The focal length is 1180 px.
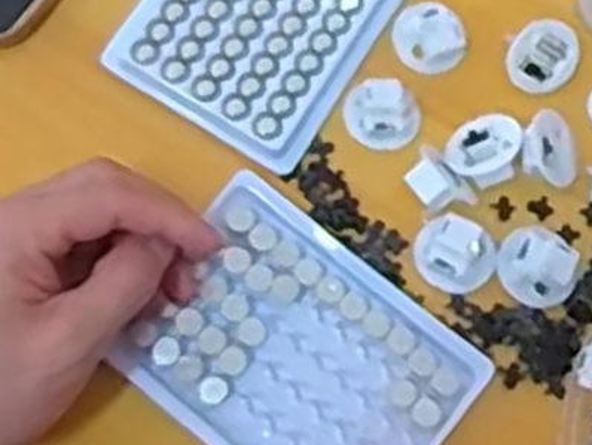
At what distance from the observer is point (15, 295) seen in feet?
1.308

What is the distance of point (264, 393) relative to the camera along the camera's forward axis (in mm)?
468

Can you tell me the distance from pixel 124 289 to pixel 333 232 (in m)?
0.106

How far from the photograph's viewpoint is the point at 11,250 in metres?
0.400

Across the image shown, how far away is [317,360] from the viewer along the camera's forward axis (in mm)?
475

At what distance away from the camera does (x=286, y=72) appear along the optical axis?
19.66 inches

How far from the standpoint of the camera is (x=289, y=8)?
1.659ft

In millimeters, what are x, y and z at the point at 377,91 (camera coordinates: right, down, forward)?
(34, -55, 500)

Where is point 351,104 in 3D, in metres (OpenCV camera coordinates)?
(0.024, -0.051, 0.509)

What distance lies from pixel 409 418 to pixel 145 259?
123 millimetres

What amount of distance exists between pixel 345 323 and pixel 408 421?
0.044 metres

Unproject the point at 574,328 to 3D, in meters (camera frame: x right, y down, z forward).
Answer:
(0.111, 0.041, 0.491)

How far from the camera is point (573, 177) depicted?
0.507 meters

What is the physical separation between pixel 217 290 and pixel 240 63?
0.098 m

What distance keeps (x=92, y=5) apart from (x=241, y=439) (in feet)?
0.637

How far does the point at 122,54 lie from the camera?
493 millimetres

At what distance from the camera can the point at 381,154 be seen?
506mm

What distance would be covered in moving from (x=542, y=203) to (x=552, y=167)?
0.016 m

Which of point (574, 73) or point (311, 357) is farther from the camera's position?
point (574, 73)
